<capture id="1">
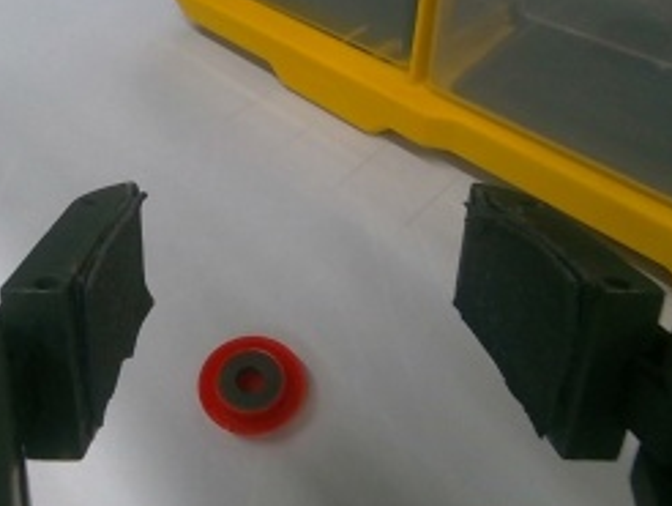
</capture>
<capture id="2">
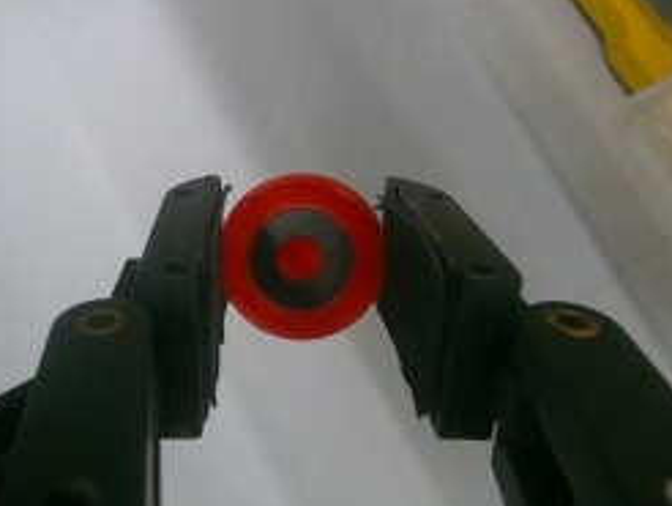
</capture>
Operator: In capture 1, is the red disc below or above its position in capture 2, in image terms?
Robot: Below
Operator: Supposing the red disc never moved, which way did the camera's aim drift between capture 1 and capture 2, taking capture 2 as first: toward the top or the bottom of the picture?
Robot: The top
